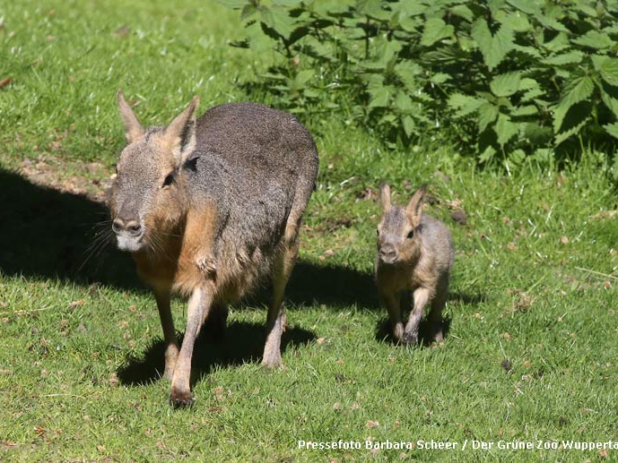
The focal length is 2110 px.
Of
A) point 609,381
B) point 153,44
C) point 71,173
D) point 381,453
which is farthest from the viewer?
point 153,44

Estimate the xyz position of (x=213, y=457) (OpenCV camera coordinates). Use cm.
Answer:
(-46, 108, 1003)

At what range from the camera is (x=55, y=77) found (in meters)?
18.6

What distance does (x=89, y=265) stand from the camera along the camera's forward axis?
1443cm

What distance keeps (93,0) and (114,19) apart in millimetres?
3551

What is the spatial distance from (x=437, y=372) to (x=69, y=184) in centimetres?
510

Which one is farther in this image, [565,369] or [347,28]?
[347,28]

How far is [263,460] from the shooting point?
10.1 metres

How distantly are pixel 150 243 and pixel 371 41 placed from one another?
10.8 meters

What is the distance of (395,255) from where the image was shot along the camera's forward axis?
12871mm

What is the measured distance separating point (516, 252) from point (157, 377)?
4.82 meters

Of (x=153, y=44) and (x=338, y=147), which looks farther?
(x=153, y=44)

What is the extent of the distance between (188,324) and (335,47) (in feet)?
25.7

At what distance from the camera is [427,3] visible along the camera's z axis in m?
17.3

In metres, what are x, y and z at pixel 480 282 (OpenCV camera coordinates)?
(1.23, 0.37, 15.10)

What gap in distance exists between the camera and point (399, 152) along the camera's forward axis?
58.5 feet

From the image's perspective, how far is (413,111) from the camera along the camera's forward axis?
57.5ft

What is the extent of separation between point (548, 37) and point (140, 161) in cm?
770

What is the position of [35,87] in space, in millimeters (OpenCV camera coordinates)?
(-2373, -1253, 18251)

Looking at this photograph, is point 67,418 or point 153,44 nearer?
point 67,418

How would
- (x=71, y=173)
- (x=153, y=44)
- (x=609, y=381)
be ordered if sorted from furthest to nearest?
(x=153, y=44) → (x=71, y=173) → (x=609, y=381)

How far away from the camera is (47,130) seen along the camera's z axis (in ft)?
57.1

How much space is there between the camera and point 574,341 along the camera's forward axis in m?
13.3
